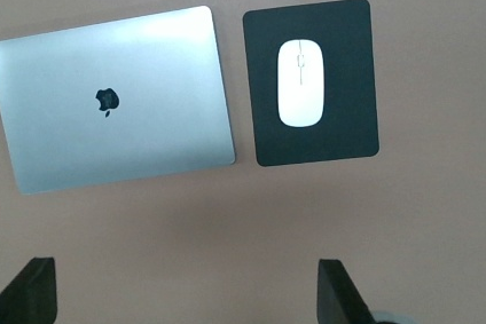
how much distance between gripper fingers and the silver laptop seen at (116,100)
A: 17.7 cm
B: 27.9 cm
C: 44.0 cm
C

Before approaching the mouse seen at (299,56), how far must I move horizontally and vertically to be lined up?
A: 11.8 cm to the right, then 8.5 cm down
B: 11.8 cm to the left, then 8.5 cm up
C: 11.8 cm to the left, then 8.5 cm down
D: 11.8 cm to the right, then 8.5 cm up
D

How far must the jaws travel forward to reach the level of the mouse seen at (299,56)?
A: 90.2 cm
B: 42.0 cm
B

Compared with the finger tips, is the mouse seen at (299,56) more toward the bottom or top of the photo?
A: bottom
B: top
B

